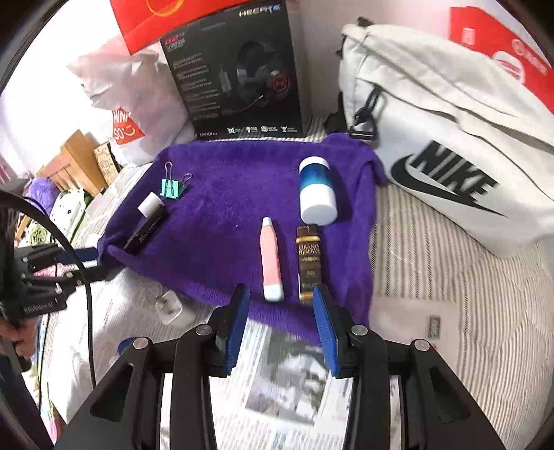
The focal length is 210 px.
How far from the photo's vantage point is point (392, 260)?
190mm

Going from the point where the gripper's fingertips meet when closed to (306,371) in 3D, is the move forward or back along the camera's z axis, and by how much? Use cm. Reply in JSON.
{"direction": "forward", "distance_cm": 1.9}

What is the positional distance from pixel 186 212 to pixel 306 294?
0.628ft

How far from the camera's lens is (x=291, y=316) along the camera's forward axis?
0.142 m

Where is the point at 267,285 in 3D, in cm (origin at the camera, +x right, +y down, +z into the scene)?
(-1.2, 4.3, 18.1)

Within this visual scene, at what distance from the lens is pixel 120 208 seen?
253mm

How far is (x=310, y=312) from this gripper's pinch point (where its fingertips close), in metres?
0.043

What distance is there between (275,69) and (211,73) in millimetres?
103

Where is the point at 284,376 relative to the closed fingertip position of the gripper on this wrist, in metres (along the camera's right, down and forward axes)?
(0.002, 0.080, 0.020)

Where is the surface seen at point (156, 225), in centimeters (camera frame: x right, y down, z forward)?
(-16.7, -1.4, 25.2)

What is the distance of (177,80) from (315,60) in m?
0.239

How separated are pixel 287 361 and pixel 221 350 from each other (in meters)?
0.108

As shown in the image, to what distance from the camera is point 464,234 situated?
7.36 inches

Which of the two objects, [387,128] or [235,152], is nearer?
[387,128]

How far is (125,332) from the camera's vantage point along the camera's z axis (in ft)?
0.603

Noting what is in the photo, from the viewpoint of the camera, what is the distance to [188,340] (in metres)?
0.069

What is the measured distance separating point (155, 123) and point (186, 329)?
0.340 meters

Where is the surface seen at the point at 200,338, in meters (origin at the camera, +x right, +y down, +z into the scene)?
(-0.031, 0.040, 0.071)

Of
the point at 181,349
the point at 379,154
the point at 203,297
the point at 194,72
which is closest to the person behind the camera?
the point at 181,349

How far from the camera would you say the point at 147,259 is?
231mm

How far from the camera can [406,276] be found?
17.7 cm

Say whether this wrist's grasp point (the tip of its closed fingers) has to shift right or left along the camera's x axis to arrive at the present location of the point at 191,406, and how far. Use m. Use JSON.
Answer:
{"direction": "left", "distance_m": 0.026}

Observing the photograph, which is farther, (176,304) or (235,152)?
(235,152)

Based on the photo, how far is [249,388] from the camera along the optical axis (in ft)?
0.477

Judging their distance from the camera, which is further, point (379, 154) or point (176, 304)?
point (379, 154)

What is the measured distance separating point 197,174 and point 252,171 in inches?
3.67

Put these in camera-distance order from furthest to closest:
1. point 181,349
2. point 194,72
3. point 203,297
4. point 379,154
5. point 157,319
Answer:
point 194,72 > point 379,154 > point 157,319 > point 203,297 > point 181,349
